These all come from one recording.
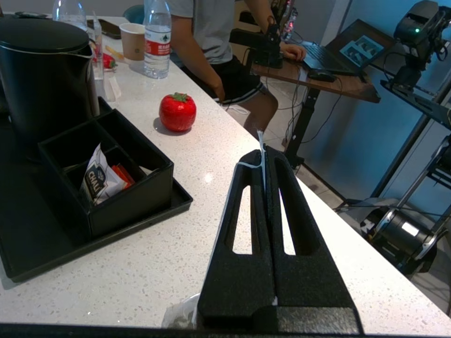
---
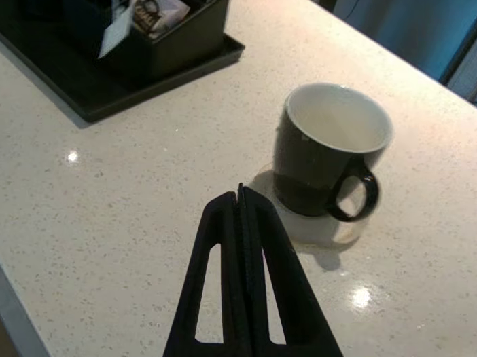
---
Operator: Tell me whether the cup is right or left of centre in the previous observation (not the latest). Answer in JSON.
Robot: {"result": "left"}
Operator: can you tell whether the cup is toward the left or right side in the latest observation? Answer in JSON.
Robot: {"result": "right"}
